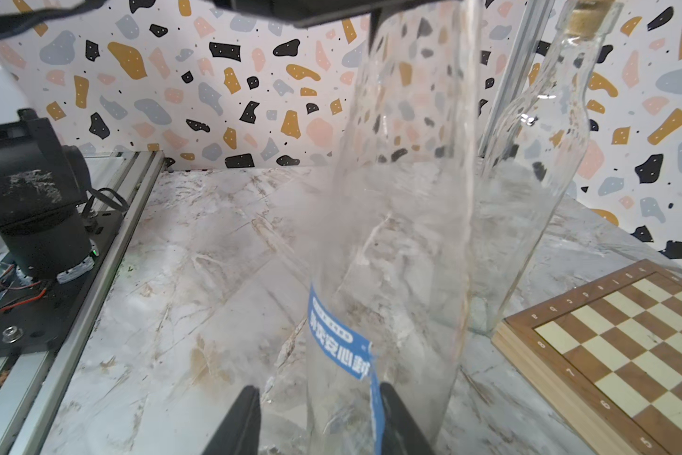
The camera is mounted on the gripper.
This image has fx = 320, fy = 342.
Q1. How far is the chessboard @ (635, 355) from the end effector fingertips, in centimeters?
A1. around 32.0 centimetres

